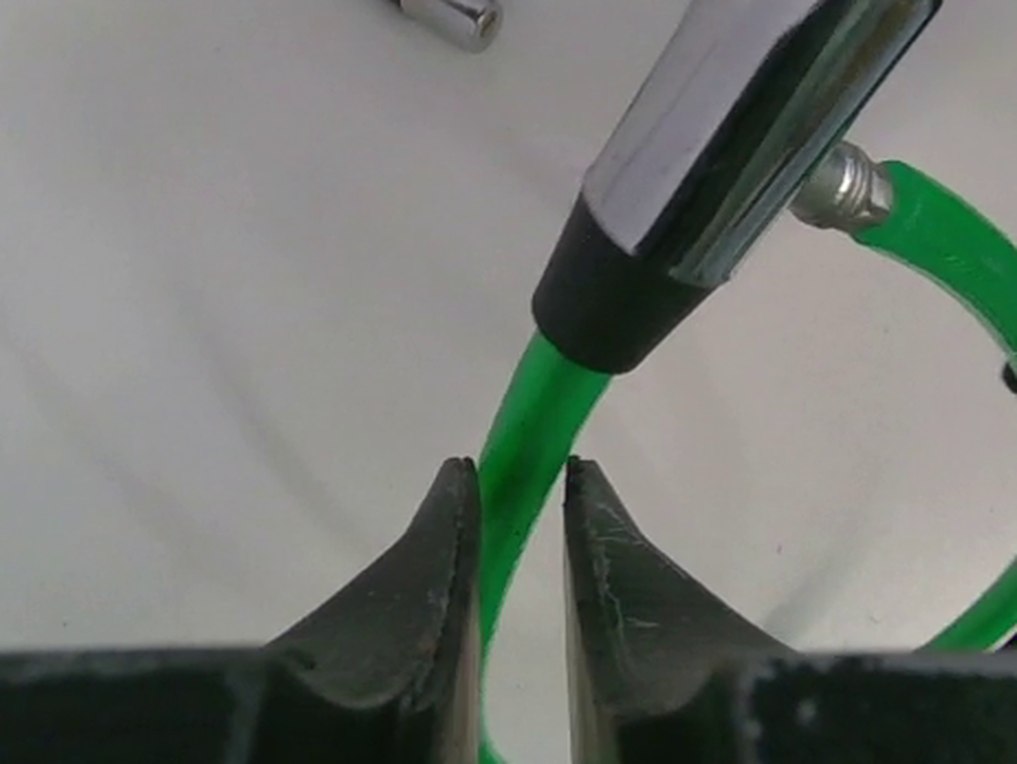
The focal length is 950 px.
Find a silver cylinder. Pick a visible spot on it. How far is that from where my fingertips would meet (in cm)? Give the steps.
Where the fingertips would meet: at (531, 475), depth ≈ 14.9 cm
Silver cylinder: at (813, 7), depth ≈ 8.5 cm
Forward = object depth − fingertip depth = 8.5 − 14.9 = -6.4 cm
Right of the fingertips ≈ 2.6 cm
Down from the fingertips ≈ -5.0 cm
Straight-line distance = √(forward² + right² + down²) = √((-6.4)² + 2.6² + (-5.0)²) = 8.5 cm
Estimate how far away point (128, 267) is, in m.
0.40
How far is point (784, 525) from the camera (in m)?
0.37
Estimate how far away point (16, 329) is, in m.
0.40
